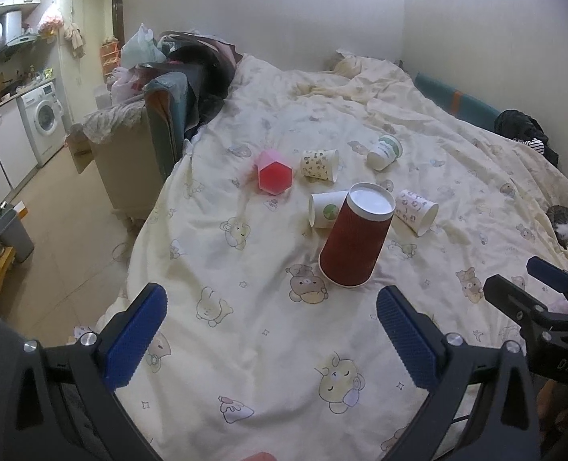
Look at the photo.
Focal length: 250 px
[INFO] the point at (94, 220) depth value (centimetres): 104
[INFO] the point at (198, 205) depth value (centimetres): 38
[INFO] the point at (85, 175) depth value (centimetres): 134
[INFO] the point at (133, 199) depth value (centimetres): 87
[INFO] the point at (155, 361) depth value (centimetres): 19
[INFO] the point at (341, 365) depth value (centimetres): 22
